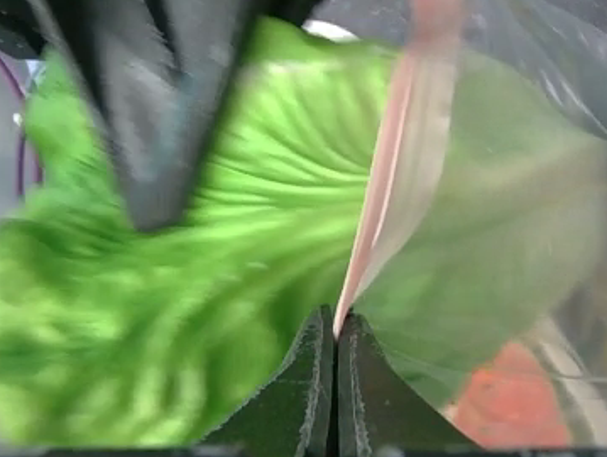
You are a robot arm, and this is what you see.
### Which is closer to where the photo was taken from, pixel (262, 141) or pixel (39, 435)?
pixel (39, 435)

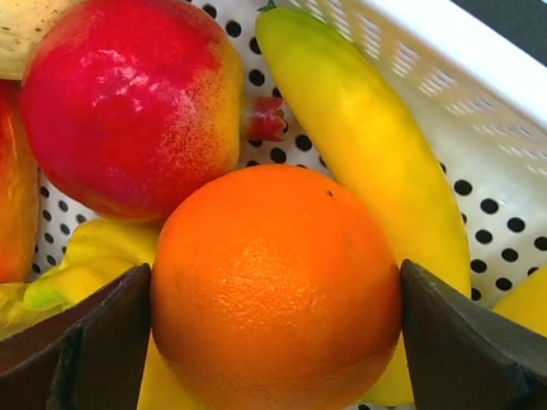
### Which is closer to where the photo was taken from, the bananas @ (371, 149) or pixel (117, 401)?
pixel (117, 401)

